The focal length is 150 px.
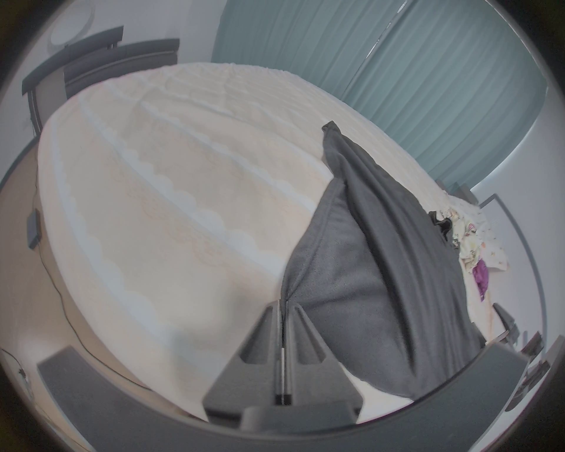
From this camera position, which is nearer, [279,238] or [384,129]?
[279,238]

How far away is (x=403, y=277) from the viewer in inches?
5.34

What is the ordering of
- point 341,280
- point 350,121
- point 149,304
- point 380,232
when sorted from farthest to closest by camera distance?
point 350,121, point 380,232, point 341,280, point 149,304

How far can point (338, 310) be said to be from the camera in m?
0.104

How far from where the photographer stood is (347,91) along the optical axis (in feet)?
3.364

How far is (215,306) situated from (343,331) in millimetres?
93

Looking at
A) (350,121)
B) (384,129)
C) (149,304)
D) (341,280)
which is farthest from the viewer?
(384,129)

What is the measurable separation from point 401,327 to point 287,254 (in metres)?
0.144

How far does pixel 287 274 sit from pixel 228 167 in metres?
0.115

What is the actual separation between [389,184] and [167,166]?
0.341 metres

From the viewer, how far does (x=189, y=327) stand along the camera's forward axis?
7.1cm

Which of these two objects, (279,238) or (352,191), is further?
(352,191)

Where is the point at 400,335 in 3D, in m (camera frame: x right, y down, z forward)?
(0.119, 0.110, 0.108)

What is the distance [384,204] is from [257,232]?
18.5 cm

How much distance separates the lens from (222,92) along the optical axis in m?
0.239

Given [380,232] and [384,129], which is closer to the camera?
[380,232]

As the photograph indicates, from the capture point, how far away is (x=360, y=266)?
0.130 m

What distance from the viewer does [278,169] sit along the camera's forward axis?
0.166 metres

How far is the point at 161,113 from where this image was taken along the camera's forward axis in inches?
5.88

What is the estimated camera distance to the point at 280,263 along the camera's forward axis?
0.113m

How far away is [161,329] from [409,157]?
1290 millimetres

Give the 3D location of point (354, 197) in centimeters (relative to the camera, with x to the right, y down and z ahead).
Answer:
(8.6, -3.4, 16.9)

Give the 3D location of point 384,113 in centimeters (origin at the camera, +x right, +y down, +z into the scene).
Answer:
(93.3, -102.5, 102.6)
